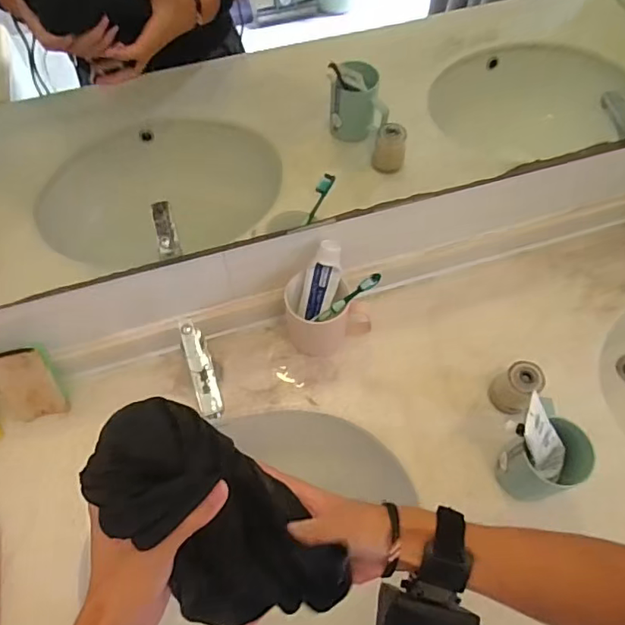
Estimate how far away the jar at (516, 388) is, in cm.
69.5
